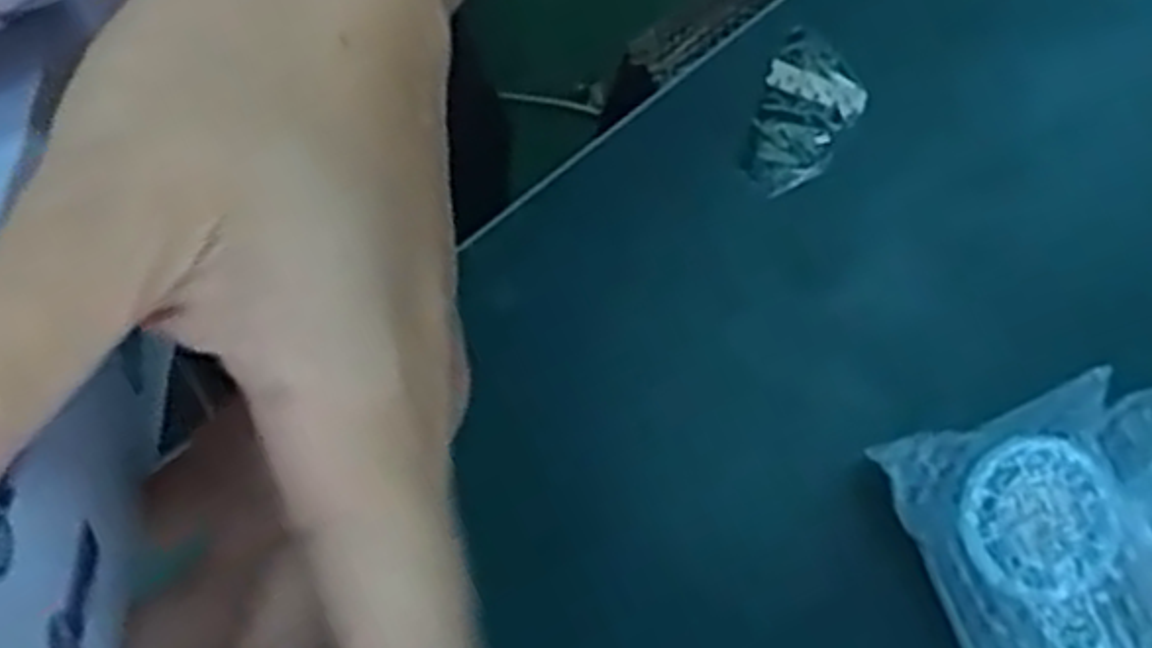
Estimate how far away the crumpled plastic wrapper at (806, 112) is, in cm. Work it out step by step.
Edges: (837, 52), (754, 180)
Real size ≈ 6.7 cm
Size in the image = √((837 − 754)² + (180 − 52)²) = 153 px
Focal length ≈ 1320 px
Depth = focal length × real size ÷ size in the image = 1320 × 6.7 ÷ 153 = 57.8 cm
